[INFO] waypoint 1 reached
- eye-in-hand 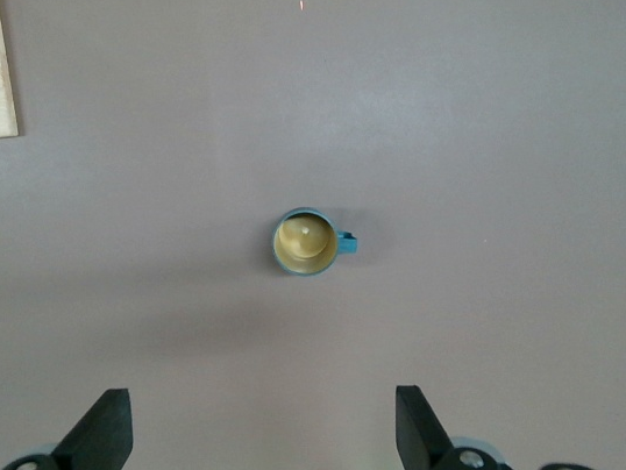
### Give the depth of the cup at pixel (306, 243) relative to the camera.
63.4 centimetres.

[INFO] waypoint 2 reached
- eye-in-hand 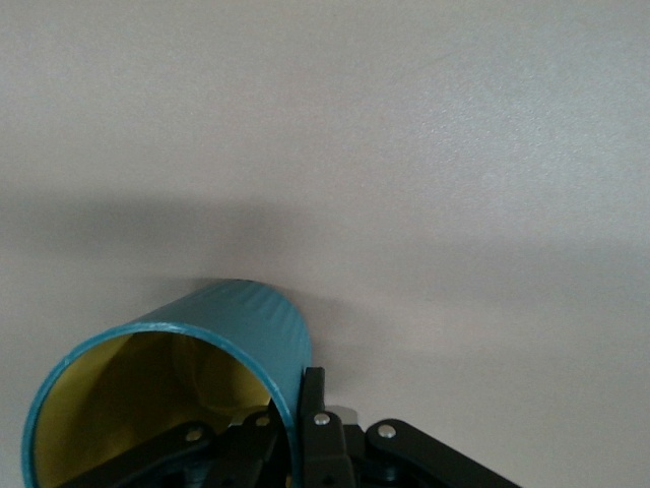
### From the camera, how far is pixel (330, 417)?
11.8 centimetres.

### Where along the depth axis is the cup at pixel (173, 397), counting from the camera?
17.7 centimetres.

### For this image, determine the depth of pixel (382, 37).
17.7 centimetres.

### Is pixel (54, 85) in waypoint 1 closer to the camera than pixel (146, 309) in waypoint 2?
Nope.

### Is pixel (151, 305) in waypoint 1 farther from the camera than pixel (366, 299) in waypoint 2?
Yep.

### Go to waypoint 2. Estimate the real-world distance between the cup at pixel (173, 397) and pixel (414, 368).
11.7 centimetres.

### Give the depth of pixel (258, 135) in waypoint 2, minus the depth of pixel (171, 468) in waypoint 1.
-50.4 centimetres.

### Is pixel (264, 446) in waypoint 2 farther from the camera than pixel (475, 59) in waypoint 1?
Nope.

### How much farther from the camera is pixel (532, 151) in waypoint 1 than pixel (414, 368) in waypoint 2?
43.0 centimetres.

